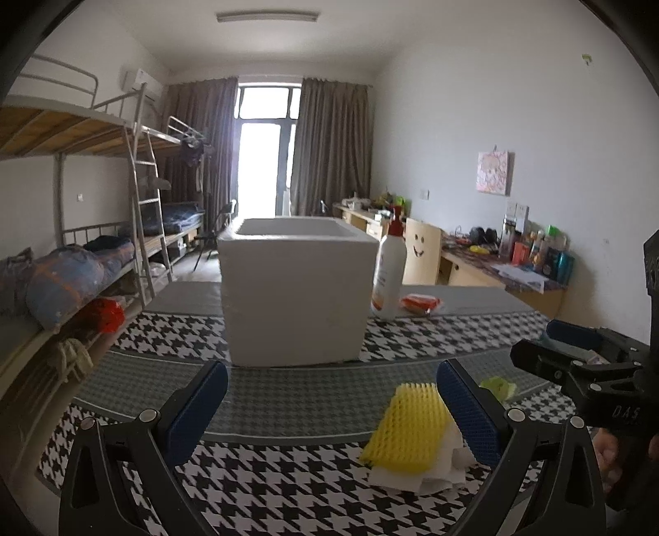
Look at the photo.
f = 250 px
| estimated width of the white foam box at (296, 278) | 16.4 cm |
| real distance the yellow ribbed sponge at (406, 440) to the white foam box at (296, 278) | 19.0 cm |
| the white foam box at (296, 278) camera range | 25.9 cm |
